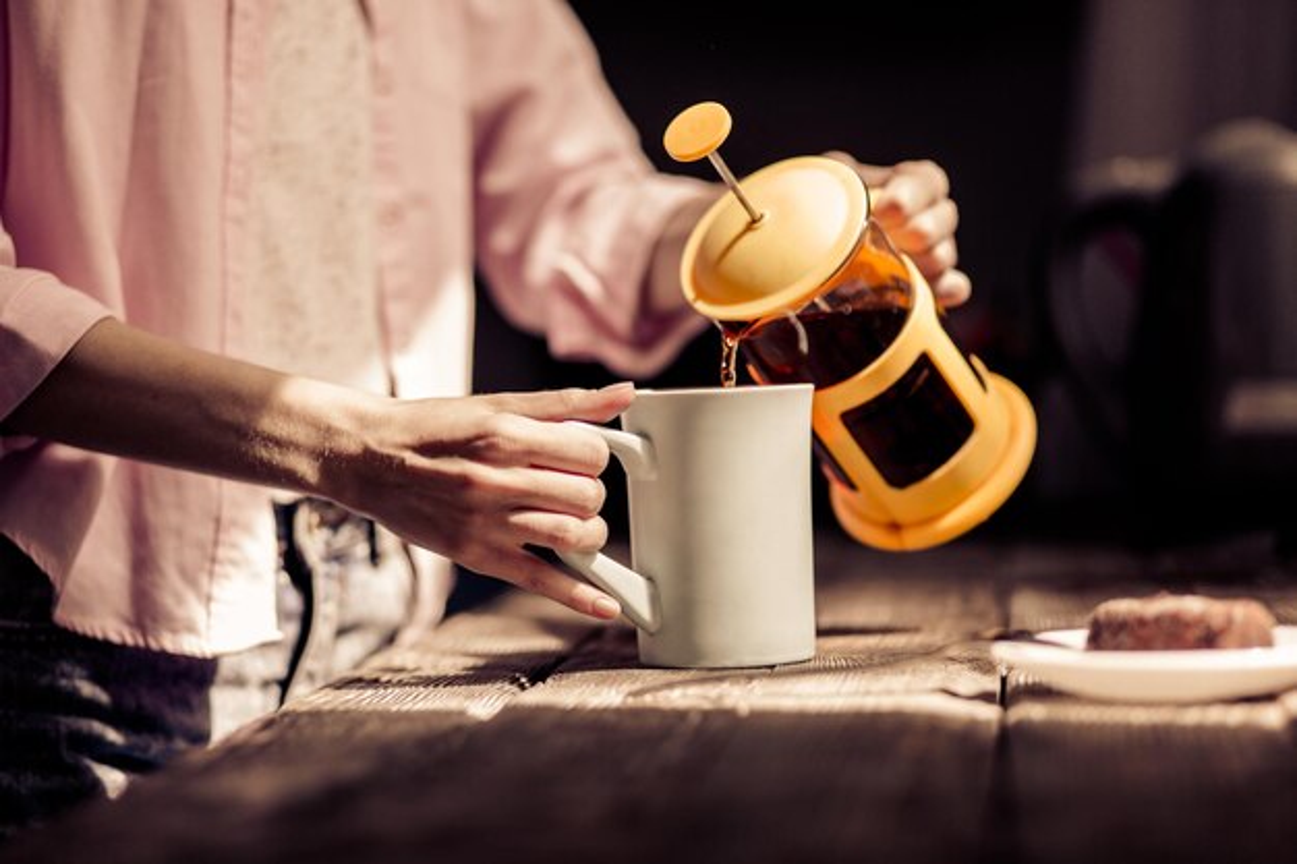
Q1. Give me a length estimate for the teapot lid.
A1. It's about 8.7cm long.

Q2. For real, which is bigger: the mug handle or the french press?
A2. It'd be the french press.

Q3. How long would the mug rim be if I held it up to a ruler?
A3. 7.3cm end to end.

Q4. What's the distance to the mug rim from the camera position?
A4. Approximately 107.5cm.

Q5. dist the french press near 850,347 to the mug rim near 726,390?
A5. Close to 8.5cm.

